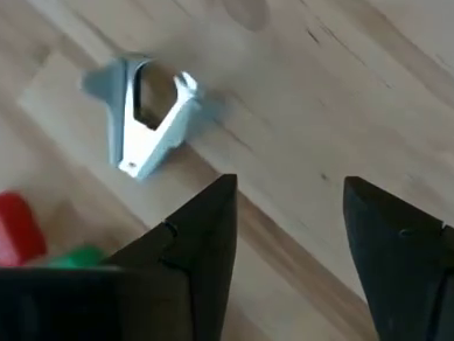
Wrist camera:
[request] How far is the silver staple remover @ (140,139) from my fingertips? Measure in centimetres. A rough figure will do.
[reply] 8 cm
